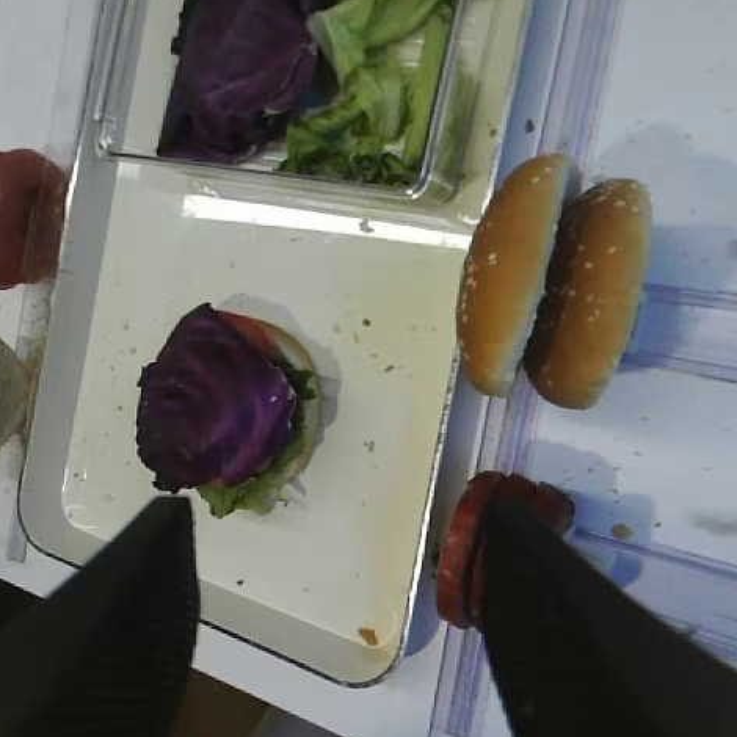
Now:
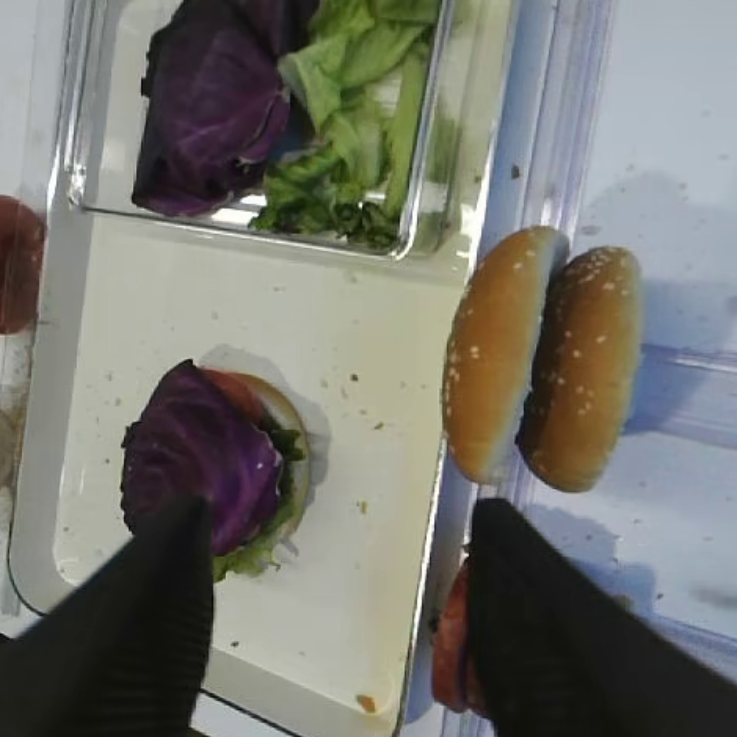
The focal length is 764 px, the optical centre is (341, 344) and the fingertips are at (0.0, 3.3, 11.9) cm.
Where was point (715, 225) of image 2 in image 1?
[719, 173]
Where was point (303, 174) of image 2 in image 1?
[326, 125]
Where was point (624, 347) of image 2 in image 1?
[634, 257]
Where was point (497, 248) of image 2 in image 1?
[515, 171]
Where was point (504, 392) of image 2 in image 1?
[519, 294]
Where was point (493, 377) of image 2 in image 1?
[509, 279]
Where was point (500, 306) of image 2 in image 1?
[518, 216]
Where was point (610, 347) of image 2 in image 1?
[621, 257]
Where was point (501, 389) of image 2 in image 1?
[516, 291]
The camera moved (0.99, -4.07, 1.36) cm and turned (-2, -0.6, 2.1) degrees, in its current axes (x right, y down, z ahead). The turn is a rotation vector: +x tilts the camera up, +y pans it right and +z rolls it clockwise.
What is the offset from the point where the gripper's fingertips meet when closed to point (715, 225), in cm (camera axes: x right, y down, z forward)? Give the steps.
Match in image 1: (719, 173)
Lens distortion: small
Without the rotation = (719, 173) rotated by (2, 0.6, -2.1) degrees = (725, 130)
Shift in y = 130 - 225 = -95 px
Pixels from centre = 130 - 344 = -214 px
Depth = (focal length * move down - pixels from centre * move ahead) / shift = (764 * (-4.07) - (-214) * 1.36) / (-95) = (-3109.48 - (-291.04)) / (-95) = -2818.44 / (-95) = 29.7 cm
Right of the camera = (x - centre x) * depth / focal length = (715 - 341) * 29.7 / 764 = 14.5 cm
Down from the camera = (y - centre y) * depth / focal length = (225 - 344) * 29.7 / 764 = -4.6 cm
From the fingertips = (right, down, depth) - fingertips = (14.5, -4.6, 29.7) - (0.0, 3.3, 11.9) = (14.5, -7.9, 17.8) cm
Is that point where the fingertips would close? no
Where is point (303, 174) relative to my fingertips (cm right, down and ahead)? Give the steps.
Match in image 1: (326, 125)
Lens distortion: small
Without the rotation = (326, 125) rotated by (2, 0.6, -2.1) degrees = (325, 96)
Shift in y = 96 - 174 = -78 px
Pixels from centre = 96 - 344 = -248 px
Depth = (focal length * move down - pixels from centre * move ahead) / shift = (764 * (-4.07) - (-248) * 1.36) / (-78) = (-3109.48 - (-337.28)) / (-78) = -2772.2 / (-78) = 35.5 cm
Right of the camera = (x - centre x) * depth / focal length = (303 - 341) * 35.5 / 764 = -1.8 cm
Down from the camera = (y - centre y) * depth / focal length = (174 - 344) * 35.5 / 764 = -7.9 cm
From the fingertips = (right, down, depth) - fingertips = (-1.8, -7.9, 35.5) - (0.0, 3.3, 11.9) = (-1.8, -11.2, 23.6) cm
Is that point where the fingertips would close? no
